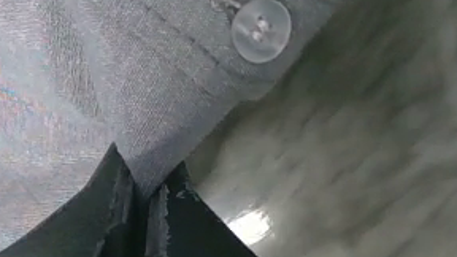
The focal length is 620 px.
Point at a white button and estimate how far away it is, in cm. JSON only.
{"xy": [262, 23], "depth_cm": 12.3}
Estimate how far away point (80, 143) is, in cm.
16.2
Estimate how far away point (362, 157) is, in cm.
17.0
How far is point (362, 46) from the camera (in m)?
0.163
